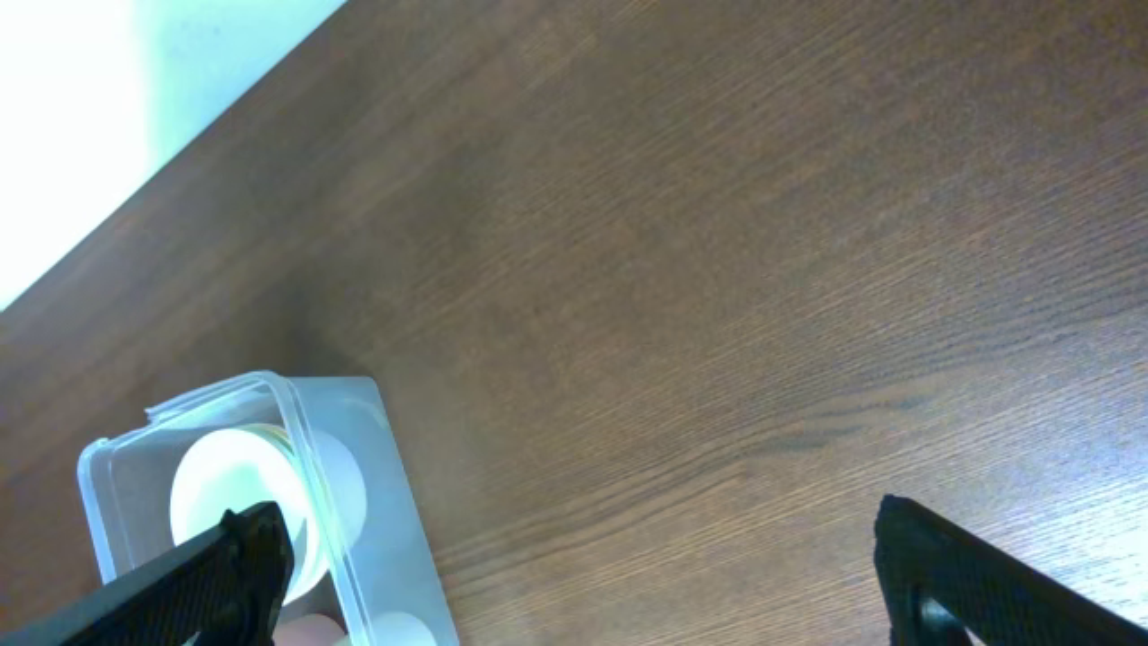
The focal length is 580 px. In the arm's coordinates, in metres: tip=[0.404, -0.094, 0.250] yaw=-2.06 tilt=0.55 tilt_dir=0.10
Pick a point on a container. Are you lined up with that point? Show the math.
Container: at (381, 589)
Going straight down, the gripper lands at: (715, 390)
Error right in the picture ≈ -0.187 m
Error up in the picture ≈ -0.119 m
Picture right, in the arm's axes = (cos(yaw), sin(yaw)) = (cos(-2.06), sin(-2.06)) = (-0.470, -0.883)
Picture up, in the arm's axes = (-sin(yaw), cos(yaw)) = (0.883, -0.470)
Move = error right × picture right + error up × picture up = -0.187 × (-0.470, -0.883) + (-0.119) × (0.883, -0.470) = (-0.017, 0.221) m
Target = tip + move = (0.404, -0.094) + (-0.017, 0.221) = (0.387, 0.127) m
Distance to move = √((-0.017)² + 0.221²) = 0.222 m
Lined up (within 0.02 m)? 0.222 ≥ 0.02, so no
